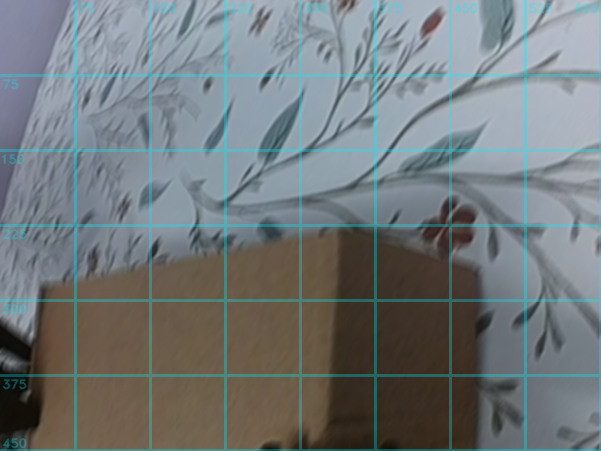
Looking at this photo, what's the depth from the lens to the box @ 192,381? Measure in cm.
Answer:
12.4
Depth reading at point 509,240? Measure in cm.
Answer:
12.7
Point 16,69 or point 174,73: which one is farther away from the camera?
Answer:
point 16,69
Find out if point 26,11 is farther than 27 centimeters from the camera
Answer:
yes
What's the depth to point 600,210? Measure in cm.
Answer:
11.1
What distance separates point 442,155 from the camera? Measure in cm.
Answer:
14.7
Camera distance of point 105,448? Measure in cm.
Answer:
15.3
